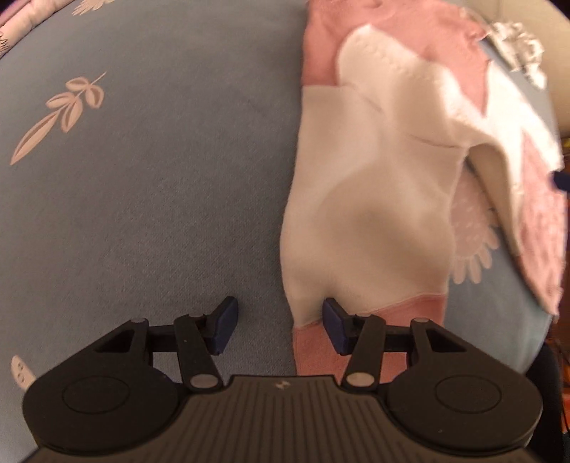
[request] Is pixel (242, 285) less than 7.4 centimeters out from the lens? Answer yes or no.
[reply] no
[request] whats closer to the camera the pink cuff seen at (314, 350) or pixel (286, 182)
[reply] The pink cuff seen at (314, 350), I think.
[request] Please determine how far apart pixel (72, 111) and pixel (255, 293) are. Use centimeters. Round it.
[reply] Looks like 23 centimeters.
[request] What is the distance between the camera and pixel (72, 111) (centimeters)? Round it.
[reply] It's 17 centimeters away.
